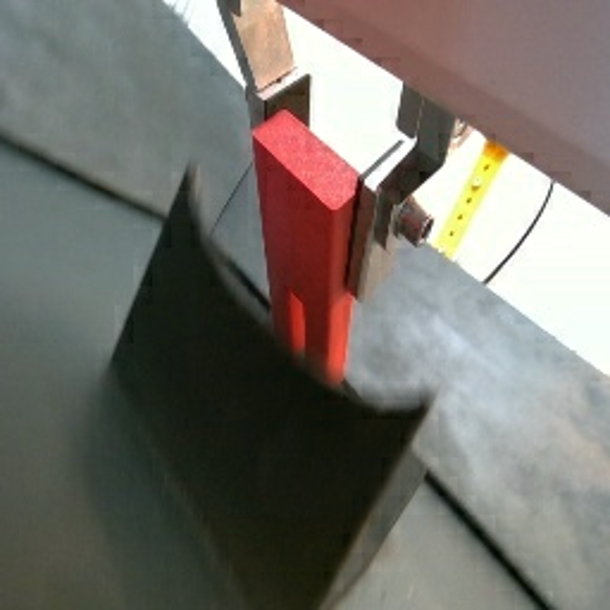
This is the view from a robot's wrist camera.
closer one? the surface at <134, 580> / the surface at <442, 449>
a. the surface at <442, 449>
b. the surface at <134, 580>
b. the surface at <134, 580>
Depth of the surface at <287, 446> from the viewer?
a. 0.06 m
b. 0.12 m
c. 0.02 m
d. 0.03 m
b. 0.12 m
What's the camera's distance to the surface at <408, 249>?
a. 0.27 m
b. 1.25 m
c. 0.75 m
d. 0.46 m
d. 0.46 m
